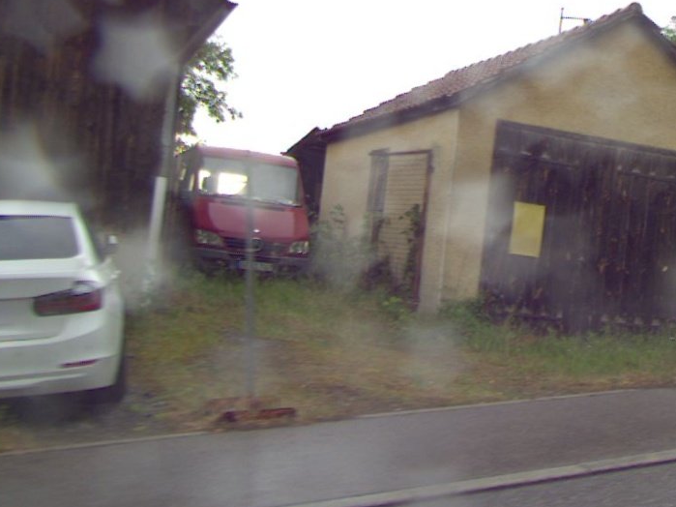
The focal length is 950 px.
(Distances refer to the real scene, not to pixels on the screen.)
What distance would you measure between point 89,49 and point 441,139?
415 centimetres

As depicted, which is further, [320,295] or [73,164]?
[320,295]

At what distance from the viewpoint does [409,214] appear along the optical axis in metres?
12.1

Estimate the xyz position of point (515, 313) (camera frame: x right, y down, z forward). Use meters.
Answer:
(2.22, 0.72, 11.68)

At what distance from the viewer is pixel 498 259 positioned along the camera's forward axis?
11.6 meters

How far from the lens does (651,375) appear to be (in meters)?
7.73

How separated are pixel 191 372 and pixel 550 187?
5712mm

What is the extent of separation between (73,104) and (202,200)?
3.80 meters

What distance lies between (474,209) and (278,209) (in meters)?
3.92

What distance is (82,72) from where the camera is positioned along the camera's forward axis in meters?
10.7

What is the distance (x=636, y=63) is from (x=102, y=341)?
839cm

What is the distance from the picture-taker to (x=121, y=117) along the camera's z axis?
10886mm

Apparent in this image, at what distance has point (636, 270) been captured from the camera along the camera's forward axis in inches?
479

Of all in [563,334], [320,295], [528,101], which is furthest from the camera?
[320,295]

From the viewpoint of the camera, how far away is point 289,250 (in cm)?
1432

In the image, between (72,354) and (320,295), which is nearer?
(72,354)

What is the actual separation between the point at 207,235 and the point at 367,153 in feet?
8.74

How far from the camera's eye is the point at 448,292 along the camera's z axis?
11.4m

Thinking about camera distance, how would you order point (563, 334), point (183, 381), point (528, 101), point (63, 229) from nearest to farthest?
point (63, 229) < point (183, 381) < point (563, 334) < point (528, 101)

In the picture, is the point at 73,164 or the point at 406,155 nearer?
the point at 73,164

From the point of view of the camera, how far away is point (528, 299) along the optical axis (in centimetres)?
1173

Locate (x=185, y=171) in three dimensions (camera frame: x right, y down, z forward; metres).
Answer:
(-2.30, -1.21, 14.91)

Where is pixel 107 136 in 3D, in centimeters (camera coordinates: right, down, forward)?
(-251, -125, 1086)
